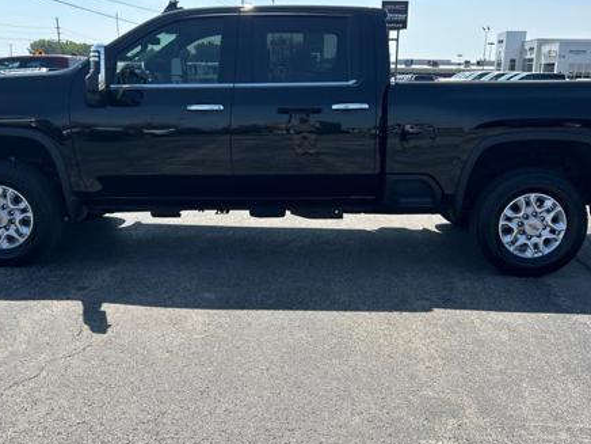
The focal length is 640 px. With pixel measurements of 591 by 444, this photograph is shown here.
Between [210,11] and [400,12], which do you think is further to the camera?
[400,12]

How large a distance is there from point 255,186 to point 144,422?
2.63 m

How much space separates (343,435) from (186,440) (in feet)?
2.48

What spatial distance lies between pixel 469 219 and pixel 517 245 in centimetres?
45

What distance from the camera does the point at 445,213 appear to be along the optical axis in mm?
5710

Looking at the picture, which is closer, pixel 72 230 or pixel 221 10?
pixel 221 10

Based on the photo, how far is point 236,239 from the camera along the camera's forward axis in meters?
6.59

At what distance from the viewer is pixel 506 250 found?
212 inches

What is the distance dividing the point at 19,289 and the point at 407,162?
3.28 metres

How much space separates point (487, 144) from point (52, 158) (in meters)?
3.62

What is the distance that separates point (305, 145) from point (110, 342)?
222 cm

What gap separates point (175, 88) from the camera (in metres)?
5.26

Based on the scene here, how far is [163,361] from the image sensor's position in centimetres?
386

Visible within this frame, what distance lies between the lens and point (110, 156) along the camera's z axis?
5.32 m

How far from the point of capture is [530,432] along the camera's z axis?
316 centimetres

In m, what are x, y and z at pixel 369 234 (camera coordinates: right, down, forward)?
(0.79, 0.13, 6.90)

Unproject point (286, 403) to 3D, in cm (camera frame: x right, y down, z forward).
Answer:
(-5, 96, 340)

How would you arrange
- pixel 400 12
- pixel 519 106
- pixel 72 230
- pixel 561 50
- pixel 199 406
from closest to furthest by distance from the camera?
pixel 199 406, pixel 519 106, pixel 72 230, pixel 400 12, pixel 561 50

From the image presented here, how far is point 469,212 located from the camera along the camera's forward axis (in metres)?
5.66

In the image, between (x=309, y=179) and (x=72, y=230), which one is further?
(x=72, y=230)

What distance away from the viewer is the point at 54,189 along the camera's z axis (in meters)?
5.57

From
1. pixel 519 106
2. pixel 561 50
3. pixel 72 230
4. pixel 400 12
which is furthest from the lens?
pixel 561 50

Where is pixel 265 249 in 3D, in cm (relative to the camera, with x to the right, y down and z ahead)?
(-30, 26, 625)
